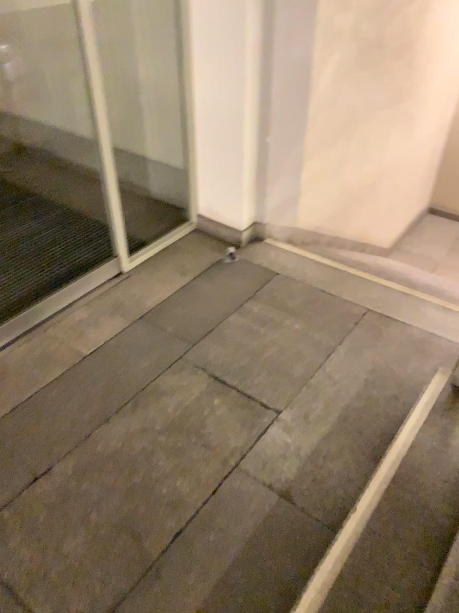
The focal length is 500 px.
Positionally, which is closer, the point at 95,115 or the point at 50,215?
the point at 95,115

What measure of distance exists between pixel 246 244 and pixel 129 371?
4.16 ft

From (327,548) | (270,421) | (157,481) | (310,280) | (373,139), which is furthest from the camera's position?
(373,139)

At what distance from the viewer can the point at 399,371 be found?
2.30 metres

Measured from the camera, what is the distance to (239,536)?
169 cm

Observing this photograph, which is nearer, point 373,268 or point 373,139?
point 373,268

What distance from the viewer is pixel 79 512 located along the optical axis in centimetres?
177

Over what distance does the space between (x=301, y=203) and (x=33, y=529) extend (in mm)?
2821

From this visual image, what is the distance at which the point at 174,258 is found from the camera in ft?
10.00

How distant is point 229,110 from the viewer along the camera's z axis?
2738mm

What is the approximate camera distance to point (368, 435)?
2006 millimetres

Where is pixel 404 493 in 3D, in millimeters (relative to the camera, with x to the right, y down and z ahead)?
(572, 629, 1641)

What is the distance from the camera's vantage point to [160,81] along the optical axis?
10.1ft

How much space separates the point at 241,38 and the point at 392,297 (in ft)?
5.09

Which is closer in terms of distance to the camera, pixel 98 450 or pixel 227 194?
pixel 98 450

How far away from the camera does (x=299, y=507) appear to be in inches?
69.6

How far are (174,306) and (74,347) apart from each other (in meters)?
0.56

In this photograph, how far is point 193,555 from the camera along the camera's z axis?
5.38ft

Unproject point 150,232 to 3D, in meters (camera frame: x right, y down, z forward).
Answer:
(-0.52, -0.45, 3.33)

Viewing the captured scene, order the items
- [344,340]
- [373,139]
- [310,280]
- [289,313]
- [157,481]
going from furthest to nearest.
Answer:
[373,139] → [310,280] → [289,313] → [344,340] → [157,481]

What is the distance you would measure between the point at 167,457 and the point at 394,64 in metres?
3.67

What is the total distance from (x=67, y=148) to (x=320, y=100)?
2.00m

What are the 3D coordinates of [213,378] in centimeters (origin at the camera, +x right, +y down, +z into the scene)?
(-7, 35, 227)
